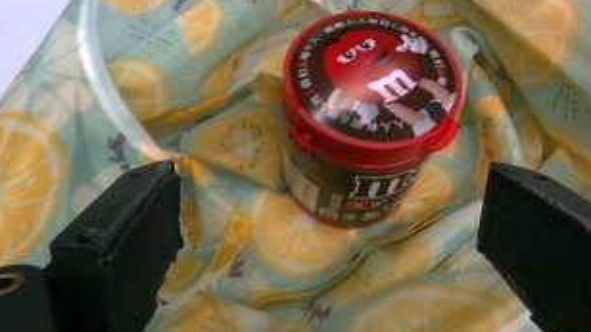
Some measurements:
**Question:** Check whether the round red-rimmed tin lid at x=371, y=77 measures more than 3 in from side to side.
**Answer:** no

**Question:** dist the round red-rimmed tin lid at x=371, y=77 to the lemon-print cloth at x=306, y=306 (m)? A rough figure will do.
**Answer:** Roughly 0.09 m.

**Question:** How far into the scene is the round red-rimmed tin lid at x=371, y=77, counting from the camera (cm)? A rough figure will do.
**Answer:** Around 14 cm.

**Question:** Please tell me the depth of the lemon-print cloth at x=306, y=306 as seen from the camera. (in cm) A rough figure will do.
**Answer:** 16 cm from the camera.

